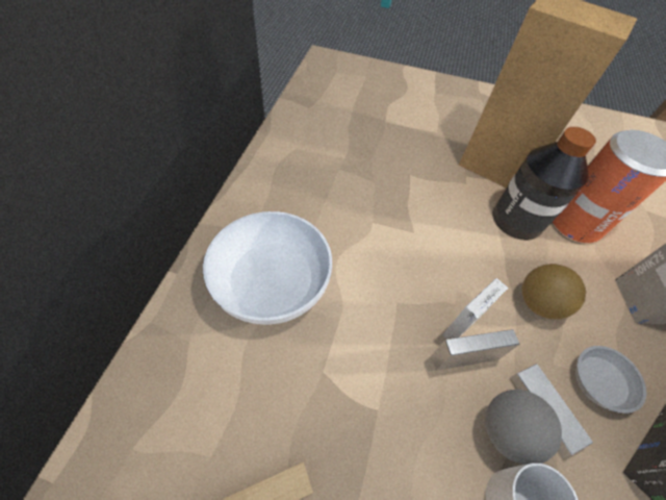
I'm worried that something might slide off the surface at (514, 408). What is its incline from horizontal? 38°.
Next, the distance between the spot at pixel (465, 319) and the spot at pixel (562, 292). 4.1 inches.
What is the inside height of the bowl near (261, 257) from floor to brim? 1.3 inches.
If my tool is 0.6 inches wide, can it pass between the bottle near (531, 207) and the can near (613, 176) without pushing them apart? No.
